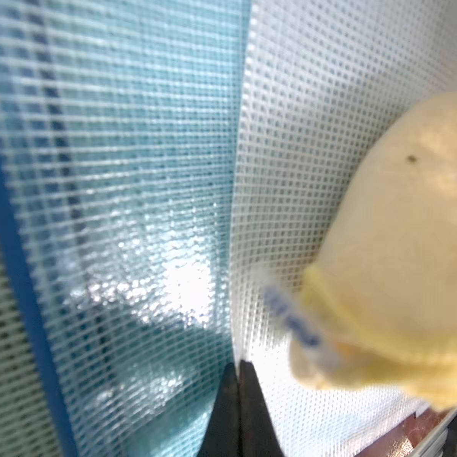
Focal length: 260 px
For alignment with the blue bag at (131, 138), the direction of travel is left.
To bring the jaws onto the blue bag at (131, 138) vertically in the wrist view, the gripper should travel 79 millimeters up.
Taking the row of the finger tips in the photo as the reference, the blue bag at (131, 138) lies above it.
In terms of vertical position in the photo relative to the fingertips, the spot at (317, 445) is further down.
